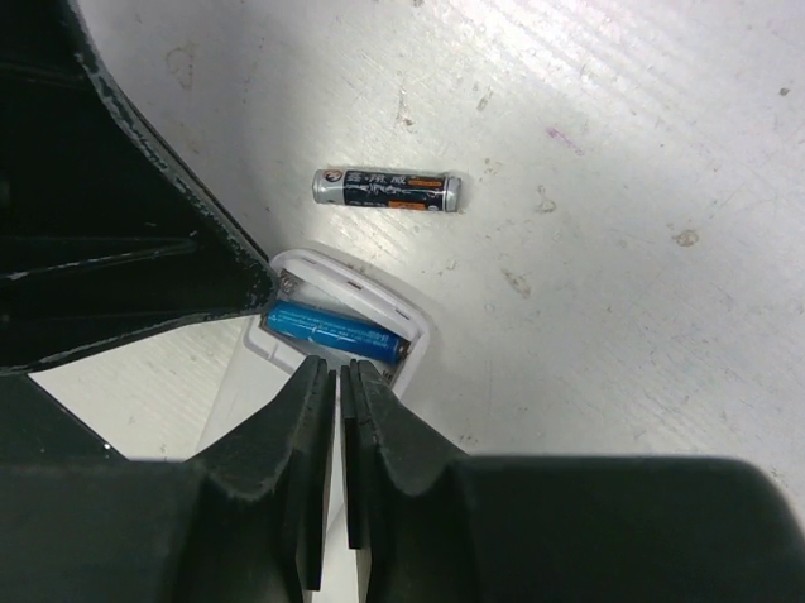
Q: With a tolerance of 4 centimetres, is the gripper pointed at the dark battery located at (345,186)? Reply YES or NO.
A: YES
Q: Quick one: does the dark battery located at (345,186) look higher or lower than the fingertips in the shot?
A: higher
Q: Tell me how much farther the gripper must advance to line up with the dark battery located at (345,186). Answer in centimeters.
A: 4.3
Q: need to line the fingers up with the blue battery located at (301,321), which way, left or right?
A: left
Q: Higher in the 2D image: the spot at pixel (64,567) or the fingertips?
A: the fingertips
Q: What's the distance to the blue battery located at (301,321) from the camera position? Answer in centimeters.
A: 16.7
